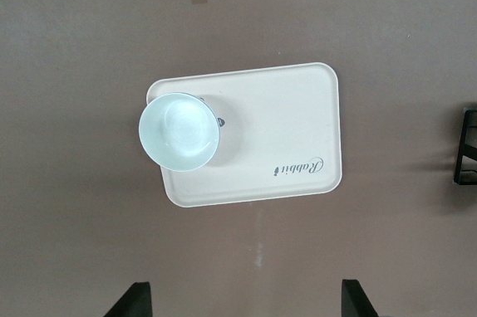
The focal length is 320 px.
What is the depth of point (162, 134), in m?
0.52
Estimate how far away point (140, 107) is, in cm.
52.6
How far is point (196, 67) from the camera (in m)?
0.51
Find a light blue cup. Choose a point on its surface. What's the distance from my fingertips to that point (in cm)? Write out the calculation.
Where the fingertips would meet: pixel (248, 287), depth ~ 16.4 cm
Light blue cup: pixel (178, 124), depth ~ 51.9 cm
Forward = object depth - fingertip depth = 51.9 - 16.4 = 35.5 cm
Right of the fingertips ~ -13.5 cm
Down from the fingertips ~ -12.8 cm
Total distance = sqrt(forward**2 + right**2 + down**2) = sqrt(35.5**2 + (-13.5)**2 + (-12.8)**2) = 40.1 cm
